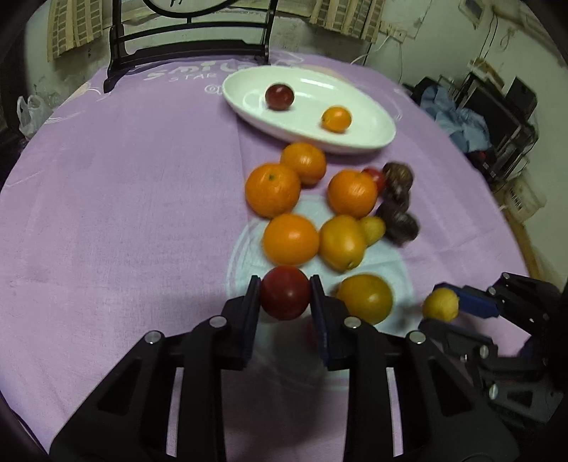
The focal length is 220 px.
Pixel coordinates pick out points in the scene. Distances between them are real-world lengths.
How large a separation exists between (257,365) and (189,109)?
29.3 centimetres

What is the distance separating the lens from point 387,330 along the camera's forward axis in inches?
5.69

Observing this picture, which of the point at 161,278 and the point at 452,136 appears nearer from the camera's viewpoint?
the point at 161,278

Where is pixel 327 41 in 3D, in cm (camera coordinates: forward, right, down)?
(80.3, 22.3, -94.1)

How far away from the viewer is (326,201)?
0.202 m

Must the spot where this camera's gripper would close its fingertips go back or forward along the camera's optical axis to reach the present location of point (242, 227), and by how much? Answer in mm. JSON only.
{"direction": "forward", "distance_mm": 39}

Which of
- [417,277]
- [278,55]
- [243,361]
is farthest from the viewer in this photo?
[278,55]

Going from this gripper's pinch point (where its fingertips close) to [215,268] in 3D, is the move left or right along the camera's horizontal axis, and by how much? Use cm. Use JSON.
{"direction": "left", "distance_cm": 4.8}

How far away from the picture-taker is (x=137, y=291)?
12.3 cm

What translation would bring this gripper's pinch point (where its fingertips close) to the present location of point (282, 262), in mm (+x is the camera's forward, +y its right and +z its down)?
(15, -1, -10)

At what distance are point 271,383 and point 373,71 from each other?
0.790 meters

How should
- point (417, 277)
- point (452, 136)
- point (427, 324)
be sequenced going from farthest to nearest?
point (452, 136) > point (417, 277) > point (427, 324)

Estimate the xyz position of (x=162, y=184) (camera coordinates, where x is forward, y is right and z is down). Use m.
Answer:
(0.173, -0.110, -0.037)

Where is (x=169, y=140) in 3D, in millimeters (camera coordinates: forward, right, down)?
(205, -126, -95)

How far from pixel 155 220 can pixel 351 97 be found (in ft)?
1.207

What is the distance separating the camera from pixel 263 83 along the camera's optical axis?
304 millimetres

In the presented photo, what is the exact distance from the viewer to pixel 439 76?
92.5 centimetres

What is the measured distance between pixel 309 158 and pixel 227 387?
18.6 cm

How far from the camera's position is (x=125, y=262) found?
131 millimetres

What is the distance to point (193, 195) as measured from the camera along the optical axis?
175 mm

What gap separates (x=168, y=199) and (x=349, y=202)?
153 mm

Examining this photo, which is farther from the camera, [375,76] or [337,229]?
[375,76]

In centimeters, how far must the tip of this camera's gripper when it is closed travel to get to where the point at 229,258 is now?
4.7

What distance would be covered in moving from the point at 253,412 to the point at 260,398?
0.011 m

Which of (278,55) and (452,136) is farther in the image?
(452,136)

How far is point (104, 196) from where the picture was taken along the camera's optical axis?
15.2cm

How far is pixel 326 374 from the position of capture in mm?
120
